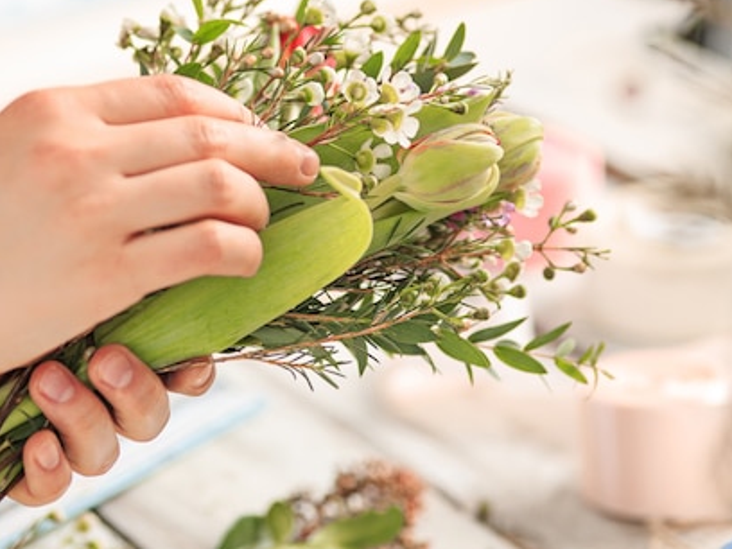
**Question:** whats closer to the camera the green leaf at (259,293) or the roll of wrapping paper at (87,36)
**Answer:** The green leaf

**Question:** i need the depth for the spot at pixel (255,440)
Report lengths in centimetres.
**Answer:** 92.2 centimetres

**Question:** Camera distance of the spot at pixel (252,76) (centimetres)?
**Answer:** 72.4 centimetres

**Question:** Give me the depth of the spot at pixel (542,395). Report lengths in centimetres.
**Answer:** 94.4 centimetres

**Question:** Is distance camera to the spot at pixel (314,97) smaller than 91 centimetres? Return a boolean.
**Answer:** True

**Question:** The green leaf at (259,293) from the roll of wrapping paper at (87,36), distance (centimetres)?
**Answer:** 74.5 centimetres

